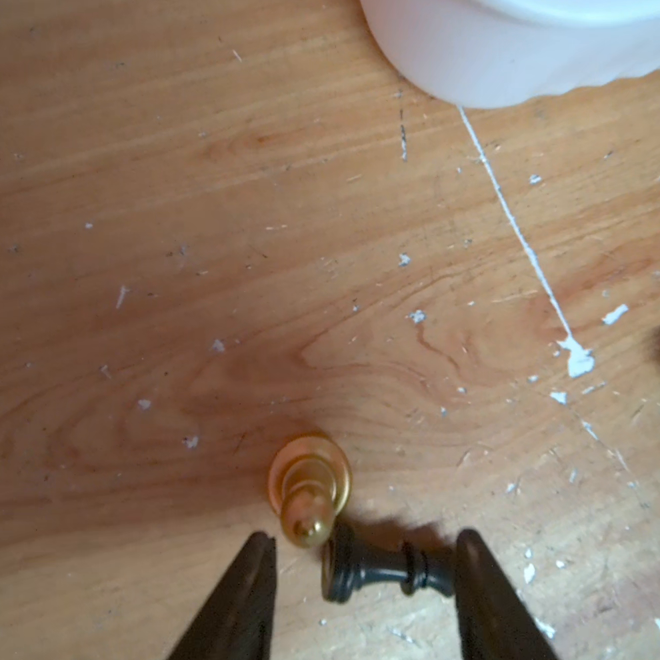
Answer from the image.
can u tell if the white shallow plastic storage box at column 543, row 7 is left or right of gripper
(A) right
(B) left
(A) right
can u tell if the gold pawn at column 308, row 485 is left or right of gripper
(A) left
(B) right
(A) left
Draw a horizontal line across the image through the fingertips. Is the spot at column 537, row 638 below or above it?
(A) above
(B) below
(B) below
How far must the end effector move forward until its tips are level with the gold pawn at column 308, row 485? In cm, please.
2.4 cm
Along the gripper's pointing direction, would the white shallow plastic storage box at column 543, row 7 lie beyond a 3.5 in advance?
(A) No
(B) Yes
(A) No
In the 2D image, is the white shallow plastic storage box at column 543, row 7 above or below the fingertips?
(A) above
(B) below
(A) above
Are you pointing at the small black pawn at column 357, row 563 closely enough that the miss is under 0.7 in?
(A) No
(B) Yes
(A) No
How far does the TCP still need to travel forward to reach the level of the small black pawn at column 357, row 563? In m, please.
0.019 m
